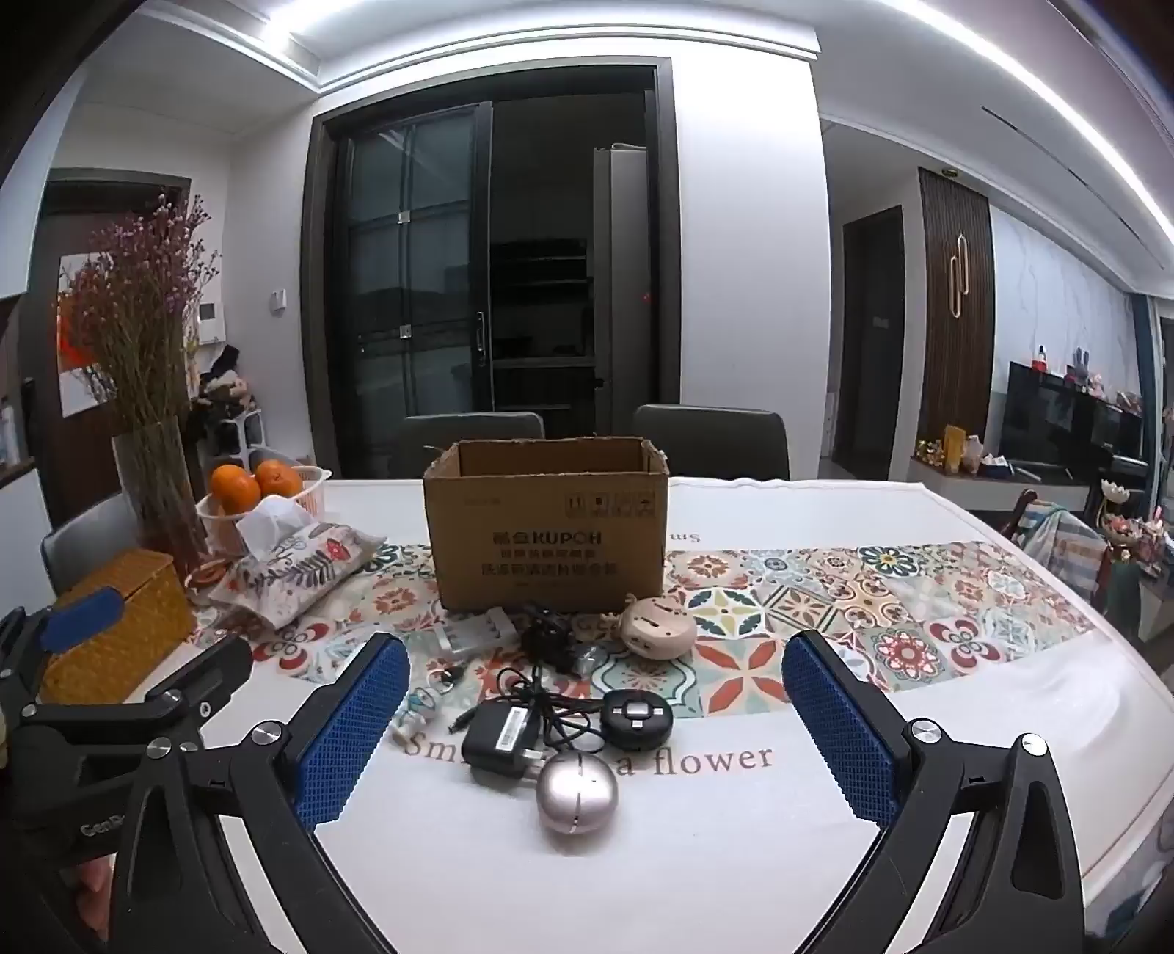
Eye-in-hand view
Is the width of the beige rounded gadget at (654, 627) over 10cm? (yes/no)
no
Measured from the camera's view, what's the offset of the white basket at (226, 541) from the cardboard box at (560, 525) in left/right, up/down and forward/back?
54.2cm left / 3.9cm down / 12.2cm forward
In terms of the image's left and right, which way does the beige rounded gadget at (654, 627) go to reach the white basket at (226, 541)?
left
